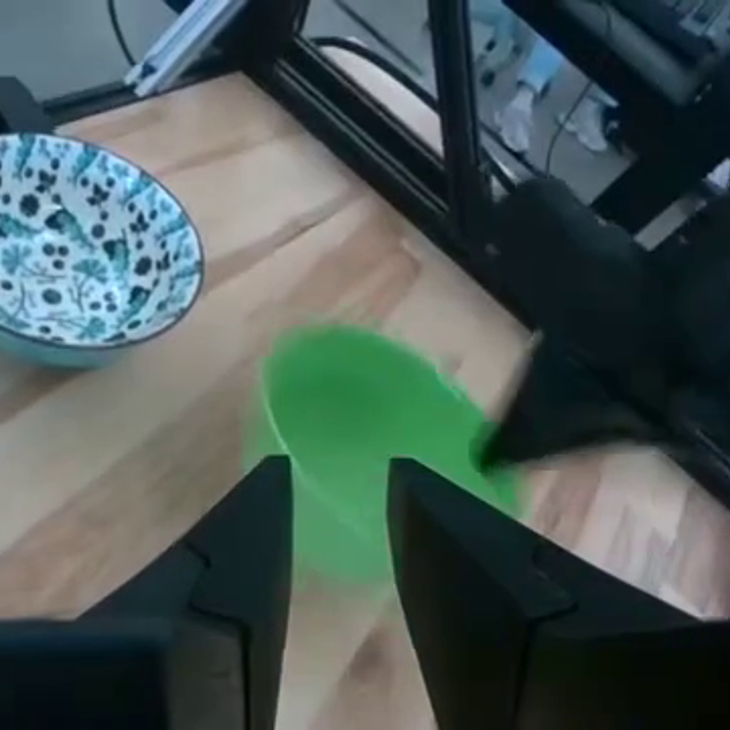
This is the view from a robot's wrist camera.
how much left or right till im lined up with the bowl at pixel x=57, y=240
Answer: Left by 12.0 cm.
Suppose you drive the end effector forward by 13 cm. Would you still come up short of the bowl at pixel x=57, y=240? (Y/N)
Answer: Y.
